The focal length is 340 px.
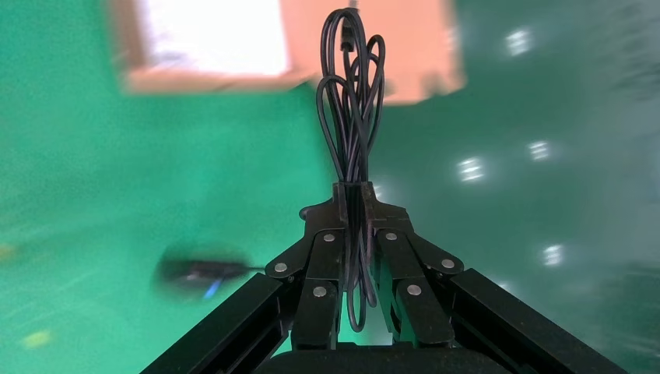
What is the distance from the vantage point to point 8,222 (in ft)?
0.915

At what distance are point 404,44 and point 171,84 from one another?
0.305 m

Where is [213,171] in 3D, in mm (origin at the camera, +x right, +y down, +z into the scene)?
(-128, -21, 367)

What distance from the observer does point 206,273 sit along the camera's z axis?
0.360 m

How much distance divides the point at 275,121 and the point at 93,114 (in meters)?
0.180

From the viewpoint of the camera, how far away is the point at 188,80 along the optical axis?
1.147ft

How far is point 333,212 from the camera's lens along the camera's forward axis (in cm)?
13.5

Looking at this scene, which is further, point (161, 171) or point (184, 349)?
point (161, 171)

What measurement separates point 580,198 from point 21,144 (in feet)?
2.827

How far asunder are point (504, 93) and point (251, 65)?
479 mm

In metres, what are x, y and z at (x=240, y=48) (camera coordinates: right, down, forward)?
(-0.105, -0.162, 0.385)

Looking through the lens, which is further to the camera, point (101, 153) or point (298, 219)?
point (298, 219)

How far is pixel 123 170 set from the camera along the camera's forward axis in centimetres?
32.3

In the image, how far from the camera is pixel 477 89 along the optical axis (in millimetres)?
604

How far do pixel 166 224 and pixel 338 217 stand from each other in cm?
27.2

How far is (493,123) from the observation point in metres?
0.618

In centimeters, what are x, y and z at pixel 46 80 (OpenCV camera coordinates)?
(-25.0, -9.6, 29.4)

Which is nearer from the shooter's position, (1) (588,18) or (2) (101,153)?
(2) (101,153)

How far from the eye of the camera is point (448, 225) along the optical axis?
566 mm

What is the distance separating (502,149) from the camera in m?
0.627

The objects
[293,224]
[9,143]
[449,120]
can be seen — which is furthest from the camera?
[449,120]

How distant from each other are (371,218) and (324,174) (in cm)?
31.7

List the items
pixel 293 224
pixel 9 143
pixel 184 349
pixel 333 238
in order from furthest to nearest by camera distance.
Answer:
1. pixel 293 224
2. pixel 9 143
3. pixel 333 238
4. pixel 184 349
